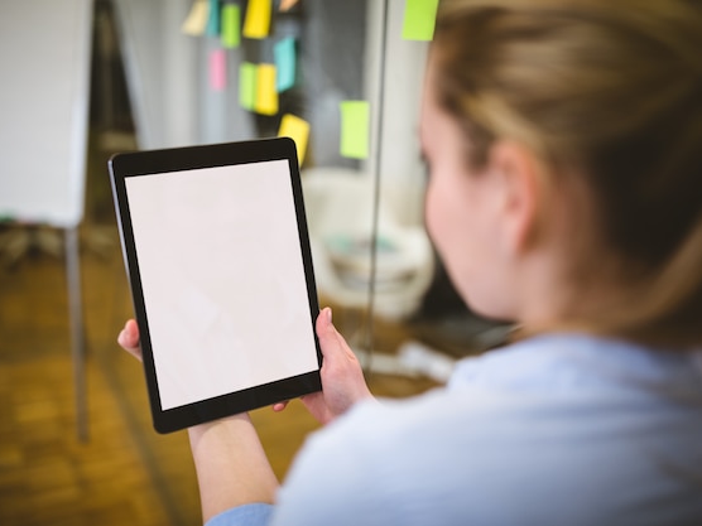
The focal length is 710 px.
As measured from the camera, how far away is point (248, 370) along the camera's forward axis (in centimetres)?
78

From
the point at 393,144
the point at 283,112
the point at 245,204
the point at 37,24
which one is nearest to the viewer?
the point at 245,204

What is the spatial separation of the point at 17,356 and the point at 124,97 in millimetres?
1032

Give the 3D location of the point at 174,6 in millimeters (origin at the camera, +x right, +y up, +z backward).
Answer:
(-537, 781, -2162)

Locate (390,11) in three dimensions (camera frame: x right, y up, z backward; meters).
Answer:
(0.06, 0.40, -1.14)

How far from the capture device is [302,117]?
1497 millimetres

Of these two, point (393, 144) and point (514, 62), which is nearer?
point (514, 62)

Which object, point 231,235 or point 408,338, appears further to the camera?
point 408,338

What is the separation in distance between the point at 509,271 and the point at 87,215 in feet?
10.7

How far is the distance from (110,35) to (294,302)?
6.92 feet

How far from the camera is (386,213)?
8.79 ft

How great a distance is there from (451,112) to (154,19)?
6.64 feet

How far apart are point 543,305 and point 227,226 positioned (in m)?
0.39

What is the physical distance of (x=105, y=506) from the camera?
1.89m

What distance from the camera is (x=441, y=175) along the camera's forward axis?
0.53 meters

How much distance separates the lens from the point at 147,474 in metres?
2.03

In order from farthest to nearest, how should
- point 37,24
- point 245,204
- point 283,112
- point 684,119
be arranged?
point 37,24, point 283,112, point 245,204, point 684,119

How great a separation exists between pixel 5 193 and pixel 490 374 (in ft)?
6.33

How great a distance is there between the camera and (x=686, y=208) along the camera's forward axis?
1.48ft

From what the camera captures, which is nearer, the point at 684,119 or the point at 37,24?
the point at 684,119

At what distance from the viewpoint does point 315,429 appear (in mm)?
1581

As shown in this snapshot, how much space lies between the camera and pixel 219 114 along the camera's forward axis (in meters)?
1.97

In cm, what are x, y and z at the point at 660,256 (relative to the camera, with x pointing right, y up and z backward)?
(20, 0, -47)
